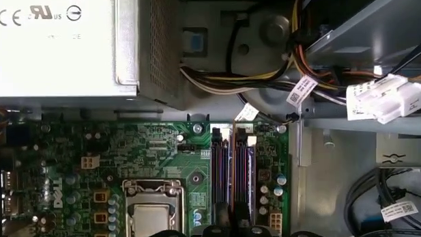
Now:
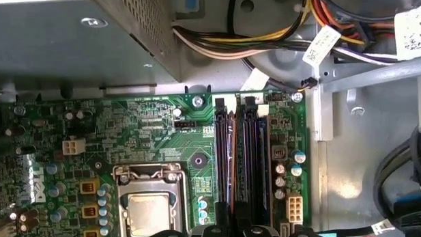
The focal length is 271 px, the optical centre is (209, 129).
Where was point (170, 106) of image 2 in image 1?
[174, 131]
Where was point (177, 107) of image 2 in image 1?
[179, 133]
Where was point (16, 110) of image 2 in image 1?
[43, 128]
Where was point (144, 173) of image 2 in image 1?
[149, 187]
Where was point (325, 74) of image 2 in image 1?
[307, 110]
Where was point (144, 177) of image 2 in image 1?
[148, 190]
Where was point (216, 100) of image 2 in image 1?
[213, 129]
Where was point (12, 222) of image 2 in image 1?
[33, 224]
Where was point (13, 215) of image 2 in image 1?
[35, 218]
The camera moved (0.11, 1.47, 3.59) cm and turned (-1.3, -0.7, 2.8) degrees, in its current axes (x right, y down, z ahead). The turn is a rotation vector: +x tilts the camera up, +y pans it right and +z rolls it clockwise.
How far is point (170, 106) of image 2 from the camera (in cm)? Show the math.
Match in image 1: (174, 131)
Lens distortion: small
With the camera's turn undone = (174, 131) rotated by (1.3, 0.7, -2.8) degrees = (177, 126)
Shift in y = 126 - 106 = 20 px
Pixels from centre = 126 - 129 = -3 px
Depth = (focal length * move down - pixels from centre * move ahead) / shift = (271 * 1.47 - (-3) * 3.59) / 20 = (398.37 - (-10.77)) / 20 = 409.14 / 20 = 20.5 cm
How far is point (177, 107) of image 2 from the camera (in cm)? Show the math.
Match in image 1: (179, 133)
Lens distortion: small
With the camera's turn undone = (179, 133) rotated by (1.3, 0.7, -2.8) degrees = (182, 128)
Shift in y = 128 - 107 = 21 px
Pixels from centre = 128 - 129 = -1 px
Depth = (focal length * move down - pixels from centre * move ahead) / shift = (271 * 1.47 - (-1) * 3.59) / 21 = (398.37 - (-3.59)) / 21 = 401.96 / 21 = 19.1 cm
